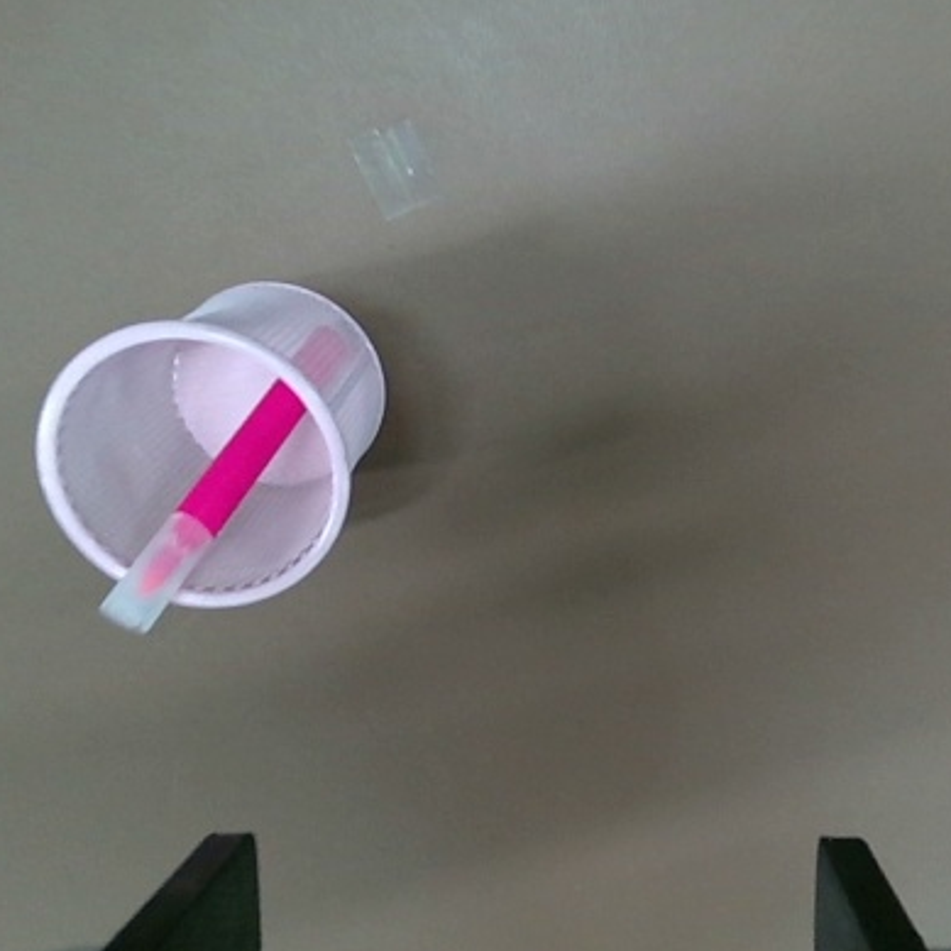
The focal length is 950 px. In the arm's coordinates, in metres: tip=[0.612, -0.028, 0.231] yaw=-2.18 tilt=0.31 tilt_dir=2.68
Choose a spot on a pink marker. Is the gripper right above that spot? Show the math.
Pink marker: at (140, 597)
Going straight down, the gripper lands at: (545, 426)
Gap right in the picture ~ -0.122 m
Gap up in the picture ~ -0.013 m
Picture right, in the arm's axes = (cos(yaw), sin(yaw)) = (cos(-2.18), sin(-2.18)) = (-0.572, -0.820)
Picture up, in the arm's axes = (-sin(yaw), cos(yaw)) = (0.820, -0.572)
Move = gap right * picture right + gap up * picture up = -0.122 * (-0.572, -0.820) + (-0.013) * (0.820, -0.572) = (0.059, 0.107) m
New position = tip + move = (0.612, -0.028) + (0.059, 0.107) = (0.671, 0.079) m
Length of the move = sqrt(0.059**2 + 0.107**2) = 0.122 m
Lined up (within 0.02 m)? 0.122 >= 0.02, so no
